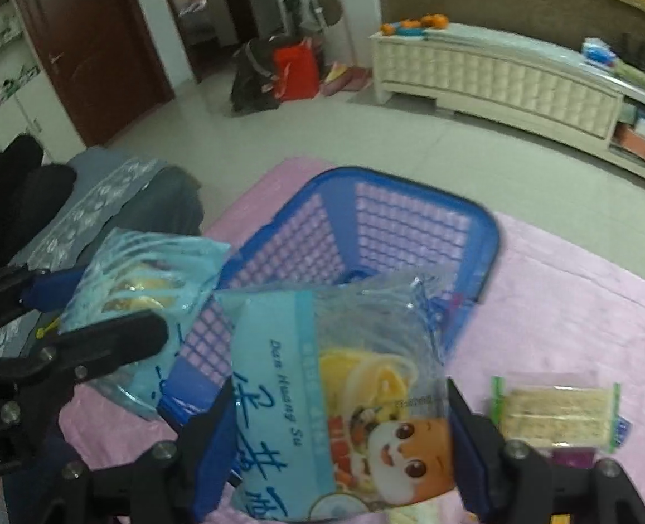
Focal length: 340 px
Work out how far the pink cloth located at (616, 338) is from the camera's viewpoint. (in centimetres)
Roughly 26.2 centimetres from the viewpoint.
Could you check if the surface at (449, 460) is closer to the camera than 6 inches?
Yep.
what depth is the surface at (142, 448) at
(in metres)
It's roughly 0.285 metres from the lens.
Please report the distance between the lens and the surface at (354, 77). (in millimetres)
I'd estimate 1812 millimetres.
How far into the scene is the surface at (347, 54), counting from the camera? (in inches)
About 69.6 inches from the camera.
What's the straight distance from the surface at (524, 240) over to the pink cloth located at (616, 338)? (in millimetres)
About 168 millimetres, straight-line.
